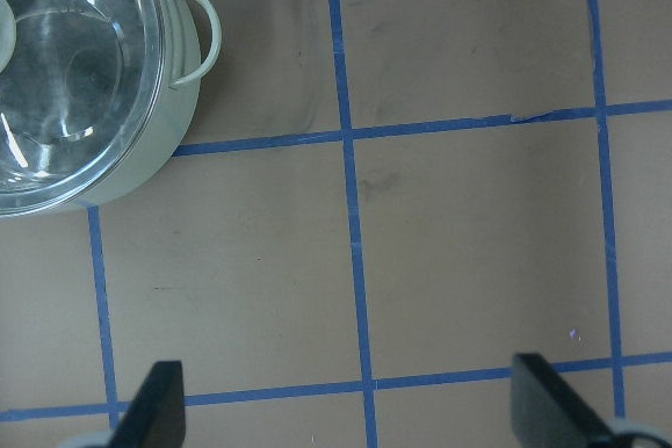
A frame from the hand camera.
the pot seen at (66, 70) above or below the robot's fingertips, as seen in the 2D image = above
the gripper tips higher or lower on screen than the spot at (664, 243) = lower
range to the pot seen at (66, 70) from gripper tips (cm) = 36
